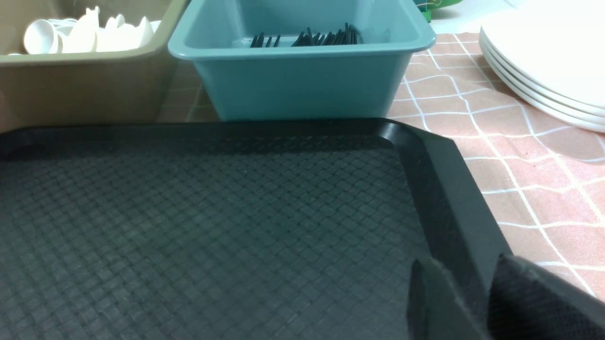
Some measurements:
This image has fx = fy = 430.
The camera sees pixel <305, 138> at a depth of 0.430 m.
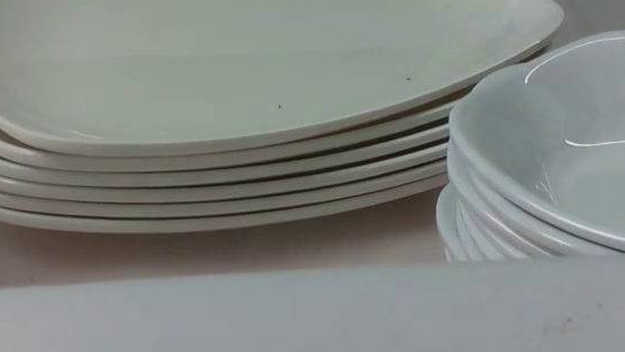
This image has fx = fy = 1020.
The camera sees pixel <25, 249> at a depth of 0.393 m.
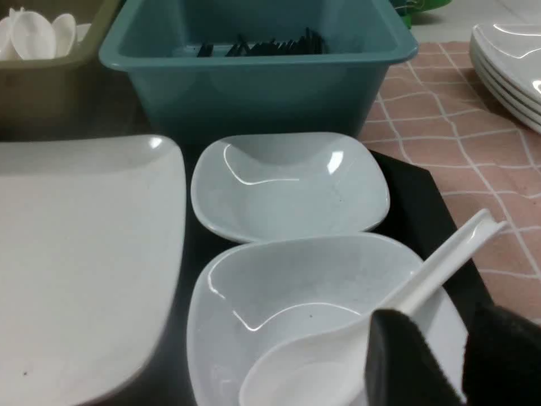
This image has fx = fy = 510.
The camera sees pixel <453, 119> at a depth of 0.489 m.
